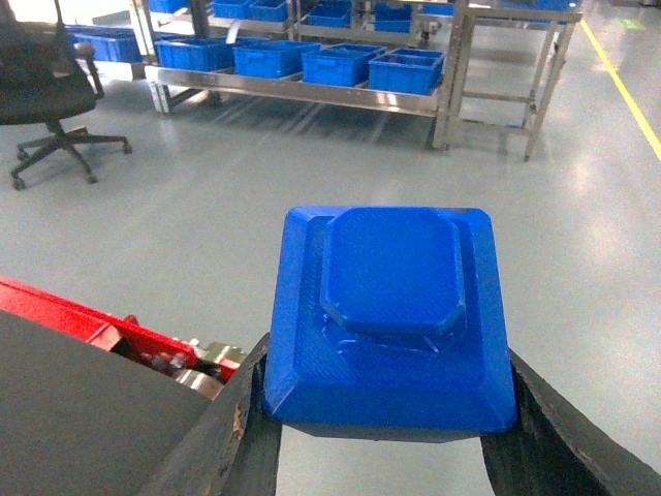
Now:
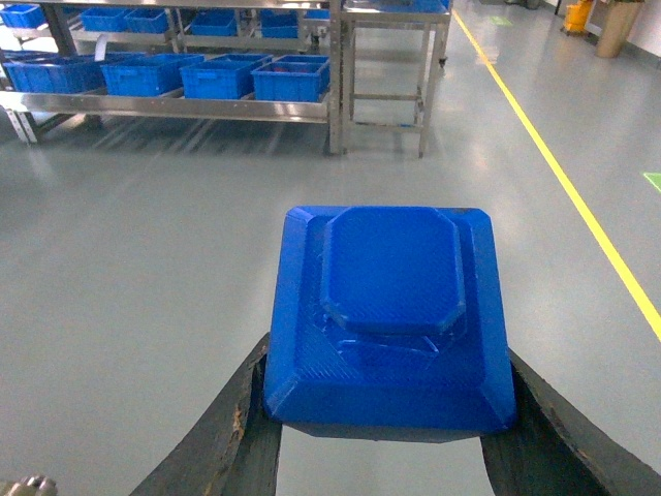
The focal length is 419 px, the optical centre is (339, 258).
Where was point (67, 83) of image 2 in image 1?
[203, 61]
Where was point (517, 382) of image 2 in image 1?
on the gripper
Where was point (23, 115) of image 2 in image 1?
[161, 88]
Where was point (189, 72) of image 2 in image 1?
[310, 58]
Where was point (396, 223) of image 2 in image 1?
on the gripper
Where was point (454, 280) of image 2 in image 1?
on the gripper
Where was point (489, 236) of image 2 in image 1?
on the gripper
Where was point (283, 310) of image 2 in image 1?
on the gripper
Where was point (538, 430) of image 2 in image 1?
on the gripper
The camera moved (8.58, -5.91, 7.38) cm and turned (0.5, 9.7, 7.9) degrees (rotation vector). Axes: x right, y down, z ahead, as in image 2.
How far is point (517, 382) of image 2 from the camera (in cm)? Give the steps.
Same point in image 1: it moves with the camera, so can't triangulate
Depth ≈ 7.7 cm
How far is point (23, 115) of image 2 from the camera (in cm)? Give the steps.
Same point in image 1: (161, 88)
Lens distortion: small
Without the rotation = (161, 88) rotated by (-0.5, -9.7, -7.9) degrees = (46, 109)
Disparity in x = 46 - 23 = 23 px
Pixels from centre = 46 - 339 = -293 px
Depth = (focal length × move right - pixels from centre × move ahead) / disparity = (419 × 8.58 - (-293) × 7.38) / 23 = (3595.02 - (-2162.34)) / 23 = 5757.36 / 23 = 250.3 cm
